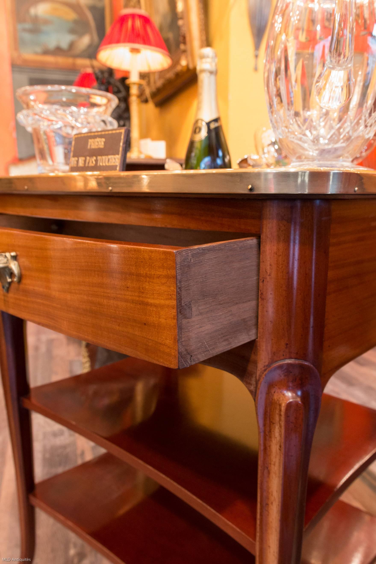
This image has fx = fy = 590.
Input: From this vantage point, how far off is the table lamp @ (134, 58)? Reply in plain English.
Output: 71.6 in from the camera.
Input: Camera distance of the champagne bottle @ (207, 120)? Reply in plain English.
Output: It's about 41.7 in away.
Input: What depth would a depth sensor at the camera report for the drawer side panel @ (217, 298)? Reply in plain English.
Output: Its depth is about 25.9 in.
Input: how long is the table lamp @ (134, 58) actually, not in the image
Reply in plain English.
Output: Somewhere around 17.5 in.
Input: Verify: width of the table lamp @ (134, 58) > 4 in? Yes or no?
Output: Yes.
